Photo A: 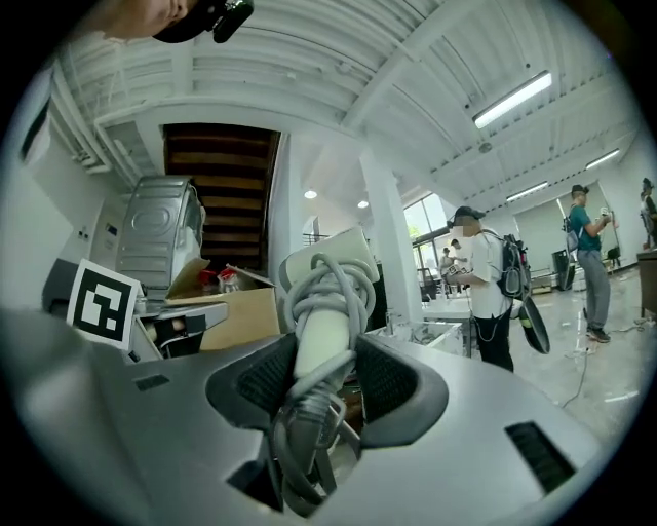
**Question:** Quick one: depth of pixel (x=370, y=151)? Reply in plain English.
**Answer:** Maybe 5.0 ft.

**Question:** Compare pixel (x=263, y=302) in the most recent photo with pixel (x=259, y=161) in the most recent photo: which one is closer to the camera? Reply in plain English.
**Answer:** I'd say pixel (x=263, y=302) in the most recent photo.

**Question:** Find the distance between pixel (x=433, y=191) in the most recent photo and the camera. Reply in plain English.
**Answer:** I'd estimate 7.9 ft.

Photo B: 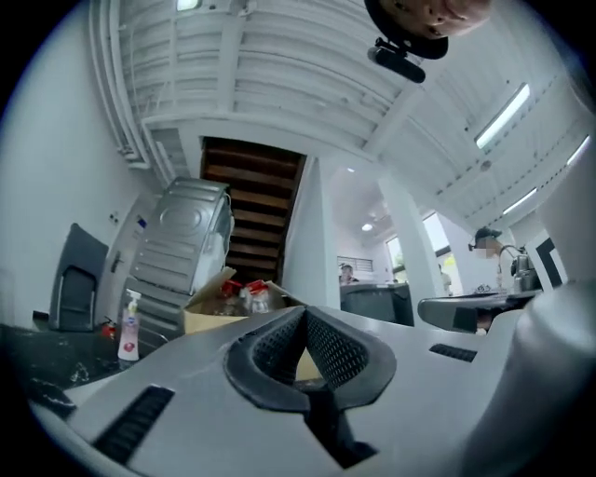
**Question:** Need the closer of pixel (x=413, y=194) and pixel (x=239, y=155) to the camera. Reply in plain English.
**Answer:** Pixel (x=239, y=155), I think.

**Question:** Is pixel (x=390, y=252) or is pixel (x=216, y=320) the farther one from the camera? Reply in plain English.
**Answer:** Pixel (x=390, y=252) is further.

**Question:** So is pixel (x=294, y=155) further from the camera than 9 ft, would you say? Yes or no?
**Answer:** no

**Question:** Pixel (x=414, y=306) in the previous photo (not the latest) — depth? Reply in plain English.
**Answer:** Roughly 3.8 ft.

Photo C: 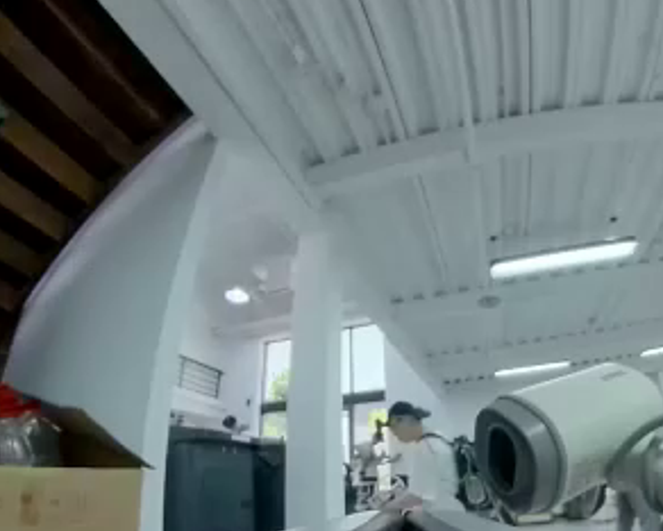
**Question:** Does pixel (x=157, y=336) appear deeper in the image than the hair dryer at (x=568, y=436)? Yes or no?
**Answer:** yes

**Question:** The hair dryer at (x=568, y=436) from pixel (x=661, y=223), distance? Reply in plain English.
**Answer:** Somewhere around 11.4 ft.

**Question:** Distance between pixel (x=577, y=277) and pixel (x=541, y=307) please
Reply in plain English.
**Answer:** The distance is about 2.2 ft.

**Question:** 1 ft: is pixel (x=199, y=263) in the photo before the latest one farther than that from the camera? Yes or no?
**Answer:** yes

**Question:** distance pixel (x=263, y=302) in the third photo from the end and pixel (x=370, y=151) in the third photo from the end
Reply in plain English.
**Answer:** Straight line: 6.0 ft.

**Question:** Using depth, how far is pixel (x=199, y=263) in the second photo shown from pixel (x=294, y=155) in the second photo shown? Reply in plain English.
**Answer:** It comes to 5.4 ft.

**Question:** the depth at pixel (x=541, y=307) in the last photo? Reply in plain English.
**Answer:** It's about 11.4 ft away.

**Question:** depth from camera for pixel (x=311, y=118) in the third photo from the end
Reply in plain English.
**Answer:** Estimated at 3.9 ft.

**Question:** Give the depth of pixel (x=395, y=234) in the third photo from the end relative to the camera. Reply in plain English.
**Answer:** About 4.2 ft.

